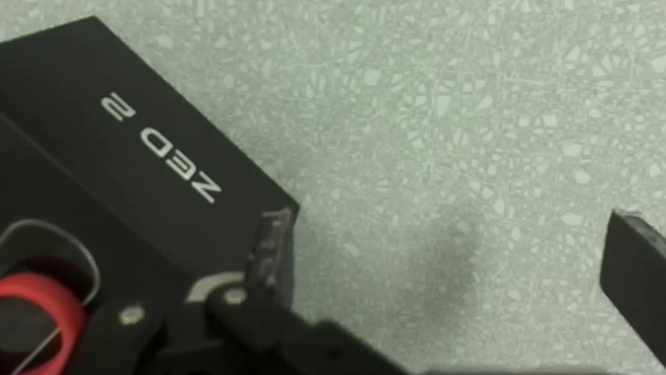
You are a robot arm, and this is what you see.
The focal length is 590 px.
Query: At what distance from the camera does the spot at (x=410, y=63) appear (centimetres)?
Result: I'd say 19.7 centimetres.
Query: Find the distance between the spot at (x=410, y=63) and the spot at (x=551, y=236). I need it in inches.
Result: I'd say 3.3 inches.
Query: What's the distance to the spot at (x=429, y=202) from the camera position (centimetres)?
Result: 21.8 centimetres or so.
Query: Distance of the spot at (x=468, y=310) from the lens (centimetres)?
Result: Estimated at 23.5 centimetres.
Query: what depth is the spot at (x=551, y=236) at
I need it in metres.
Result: Depth: 0.218 metres.
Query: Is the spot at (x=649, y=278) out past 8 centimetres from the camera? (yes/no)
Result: yes
